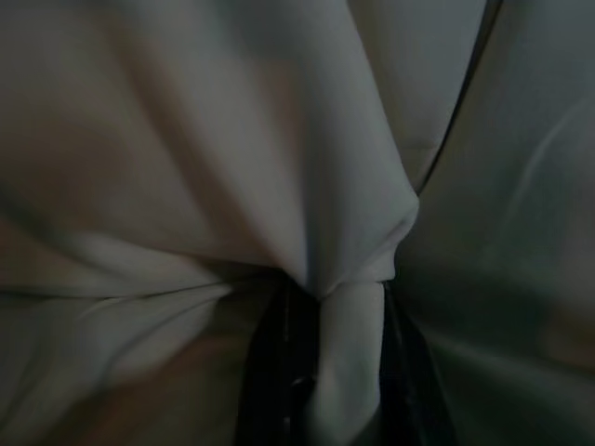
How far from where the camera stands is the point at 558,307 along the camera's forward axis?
7.2 centimetres

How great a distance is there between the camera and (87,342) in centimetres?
8.5

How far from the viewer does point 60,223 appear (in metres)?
0.079

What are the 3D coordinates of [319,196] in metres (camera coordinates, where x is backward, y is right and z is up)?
(-0.068, 0.003, 0.004)

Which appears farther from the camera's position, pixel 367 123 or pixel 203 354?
pixel 203 354

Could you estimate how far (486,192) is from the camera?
2.86 inches

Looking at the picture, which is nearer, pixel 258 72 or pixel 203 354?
pixel 258 72

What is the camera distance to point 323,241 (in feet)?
0.231

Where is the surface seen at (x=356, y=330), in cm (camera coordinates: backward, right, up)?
(-6.9, 1.0, -2.0)

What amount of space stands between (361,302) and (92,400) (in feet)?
0.201

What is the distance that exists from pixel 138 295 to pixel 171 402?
26mm

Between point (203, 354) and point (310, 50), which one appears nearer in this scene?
point (310, 50)

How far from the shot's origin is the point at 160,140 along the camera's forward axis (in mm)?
66

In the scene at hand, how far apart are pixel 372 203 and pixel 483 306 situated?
34 millimetres

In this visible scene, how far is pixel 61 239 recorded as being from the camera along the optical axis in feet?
0.267

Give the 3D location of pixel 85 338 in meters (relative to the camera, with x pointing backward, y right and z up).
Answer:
(-0.086, -0.049, -0.027)

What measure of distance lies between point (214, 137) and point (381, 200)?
0.031m

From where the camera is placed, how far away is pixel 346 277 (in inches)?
2.78

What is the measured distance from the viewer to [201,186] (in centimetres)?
6.9
